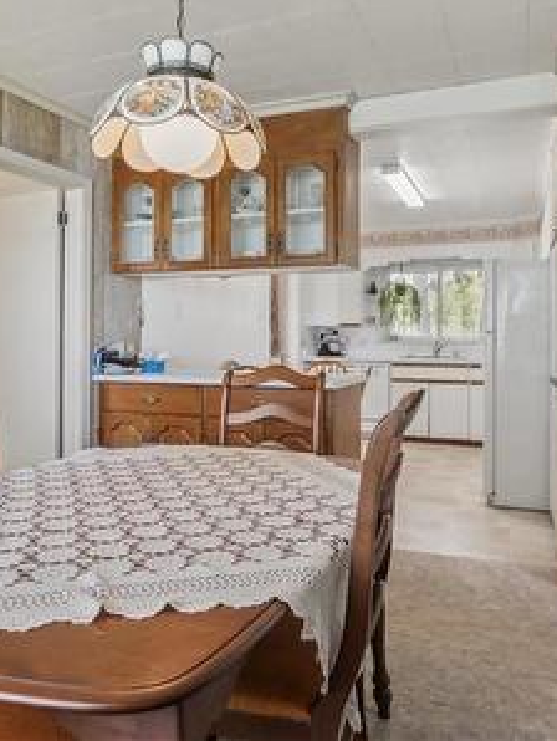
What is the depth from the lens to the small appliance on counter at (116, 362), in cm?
370.1
